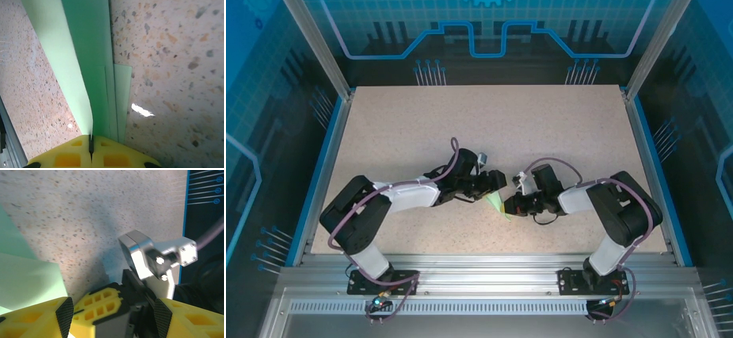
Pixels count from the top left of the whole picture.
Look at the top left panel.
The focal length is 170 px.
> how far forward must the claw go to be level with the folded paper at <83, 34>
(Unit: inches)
About 0.8 in along the axis.
